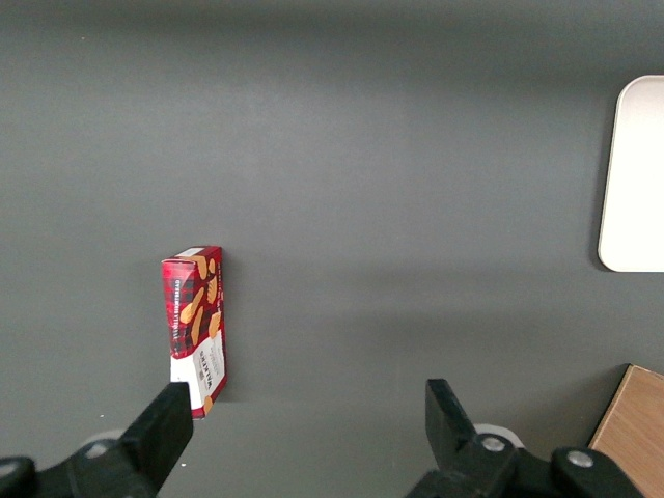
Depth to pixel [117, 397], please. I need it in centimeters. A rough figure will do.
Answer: I'd say 58 centimeters.
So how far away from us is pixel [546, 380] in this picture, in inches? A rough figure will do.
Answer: 23 inches.
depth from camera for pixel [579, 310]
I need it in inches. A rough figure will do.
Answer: Depth: 22 inches.
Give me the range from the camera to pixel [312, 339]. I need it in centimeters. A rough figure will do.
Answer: I'd estimate 57 centimeters.
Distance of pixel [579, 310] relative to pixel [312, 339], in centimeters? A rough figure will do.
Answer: My estimate is 38 centimeters.
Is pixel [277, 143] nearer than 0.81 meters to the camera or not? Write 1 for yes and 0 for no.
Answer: 1
